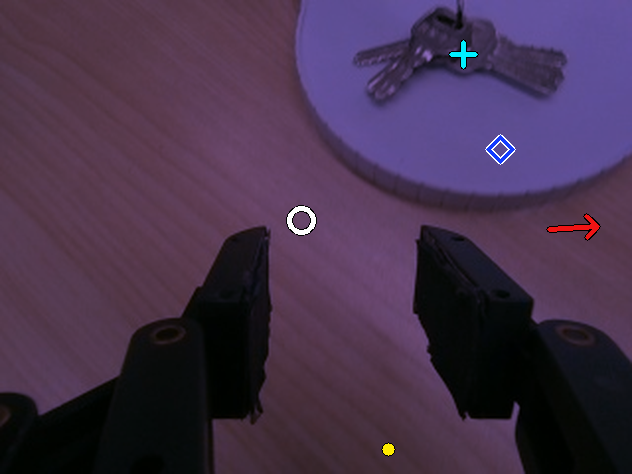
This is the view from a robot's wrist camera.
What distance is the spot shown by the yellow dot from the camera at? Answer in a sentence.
I'd estimate 156 mm.

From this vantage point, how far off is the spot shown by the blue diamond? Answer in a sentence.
It's 177 mm away.

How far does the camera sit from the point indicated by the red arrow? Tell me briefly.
Around 173 mm.

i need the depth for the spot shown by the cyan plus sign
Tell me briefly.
Approximately 187 mm.

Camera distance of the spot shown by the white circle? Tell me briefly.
Close to 189 mm.

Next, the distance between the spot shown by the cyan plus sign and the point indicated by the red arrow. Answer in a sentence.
It comes to 91 mm.

